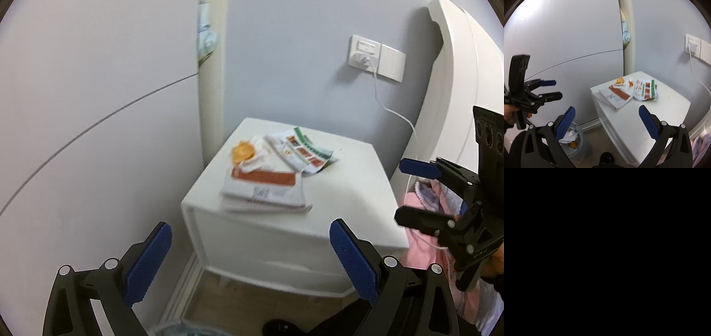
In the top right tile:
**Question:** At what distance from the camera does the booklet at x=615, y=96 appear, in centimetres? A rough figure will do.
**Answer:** 31 centimeters

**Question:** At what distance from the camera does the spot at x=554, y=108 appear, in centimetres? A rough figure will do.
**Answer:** 45 centimeters

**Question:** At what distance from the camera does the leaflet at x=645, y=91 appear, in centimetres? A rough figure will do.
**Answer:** 31 centimeters

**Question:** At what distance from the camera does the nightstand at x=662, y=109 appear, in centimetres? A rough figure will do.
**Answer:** 22 centimeters

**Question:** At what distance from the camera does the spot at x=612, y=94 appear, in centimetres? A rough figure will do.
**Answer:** 33 centimeters

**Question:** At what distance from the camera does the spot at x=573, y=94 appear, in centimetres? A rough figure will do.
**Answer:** 48 centimeters

